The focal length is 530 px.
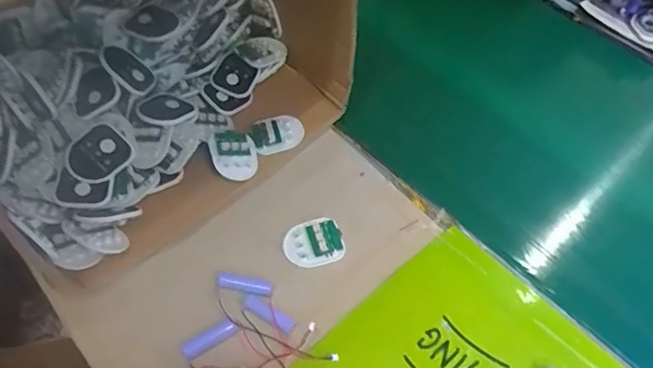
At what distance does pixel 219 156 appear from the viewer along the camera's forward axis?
0.560 metres

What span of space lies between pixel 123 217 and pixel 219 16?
24.9cm

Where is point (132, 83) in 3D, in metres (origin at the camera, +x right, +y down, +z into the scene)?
(-0.203, -0.104, 0.552)

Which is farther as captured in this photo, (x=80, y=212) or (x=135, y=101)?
(x=135, y=101)

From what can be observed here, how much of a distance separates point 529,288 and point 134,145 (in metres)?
0.415

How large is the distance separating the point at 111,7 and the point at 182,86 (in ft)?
0.414

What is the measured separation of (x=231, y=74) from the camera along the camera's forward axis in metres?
0.626

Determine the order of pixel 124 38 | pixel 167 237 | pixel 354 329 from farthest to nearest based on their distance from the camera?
pixel 124 38 > pixel 167 237 > pixel 354 329

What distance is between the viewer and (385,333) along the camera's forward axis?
0.471 m

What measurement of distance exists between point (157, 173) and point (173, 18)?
0.182m

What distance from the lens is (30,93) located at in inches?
20.72

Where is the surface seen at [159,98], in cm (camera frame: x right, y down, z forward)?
(-18.3, -9.4, 57.9)

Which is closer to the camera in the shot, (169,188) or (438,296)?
(438,296)

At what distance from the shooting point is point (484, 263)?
0.514 m

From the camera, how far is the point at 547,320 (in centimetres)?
47.7

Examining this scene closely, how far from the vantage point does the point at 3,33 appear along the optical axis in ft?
1.865

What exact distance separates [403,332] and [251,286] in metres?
0.145

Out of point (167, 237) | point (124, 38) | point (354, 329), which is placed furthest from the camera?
point (124, 38)

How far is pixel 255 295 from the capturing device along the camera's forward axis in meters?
0.487

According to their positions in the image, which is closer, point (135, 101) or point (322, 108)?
point (135, 101)

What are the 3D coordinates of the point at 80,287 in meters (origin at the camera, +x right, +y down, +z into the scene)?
(-0.223, 0.094, 0.480)

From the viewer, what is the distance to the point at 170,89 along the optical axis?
62.5cm

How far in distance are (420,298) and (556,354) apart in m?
0.124
